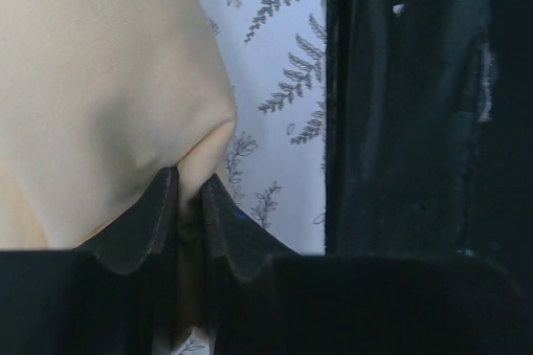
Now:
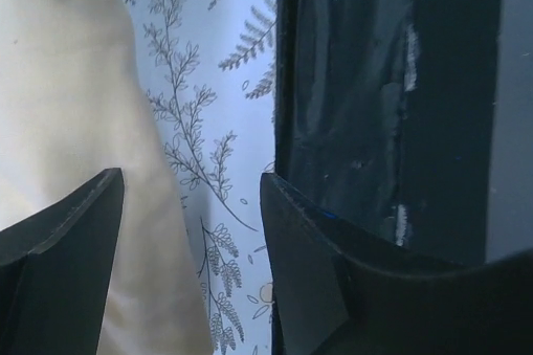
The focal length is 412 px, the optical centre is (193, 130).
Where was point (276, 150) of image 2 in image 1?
[327, 201]
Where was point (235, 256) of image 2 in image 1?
hidden
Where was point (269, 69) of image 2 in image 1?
[318, 108]
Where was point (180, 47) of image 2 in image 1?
hidden
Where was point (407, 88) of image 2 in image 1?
[480, 118]
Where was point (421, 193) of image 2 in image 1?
[492, 234]
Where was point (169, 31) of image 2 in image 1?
hidden
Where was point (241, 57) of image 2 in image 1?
[285, 96]
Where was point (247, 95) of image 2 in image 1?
[293, 140]
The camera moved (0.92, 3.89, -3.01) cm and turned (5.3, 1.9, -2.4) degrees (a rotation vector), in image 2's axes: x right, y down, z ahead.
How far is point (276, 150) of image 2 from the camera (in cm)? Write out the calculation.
Match in image 1: (327, 201)
Lens distortion: small
Without the rotation = (327, 201) rotated by (-5.3, -1.9, 2.4) degrees = (311, 245)
Shift in y = 245 - 150 = 95 px
Pixels from centre = 245 - 130 = 115 px
Depth = (focal length * move down - pixels from centre * move ahead) / shift = (412 * 3.89 - 115 * (-3.01)) / 95 = (1602.68 - (-346.15)) / 95 = 1948.83 / 95 = 20.5 cm
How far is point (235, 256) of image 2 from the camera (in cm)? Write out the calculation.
Match in image 1: hidden, so can't triangulate
Depth ~ 20.8 cm
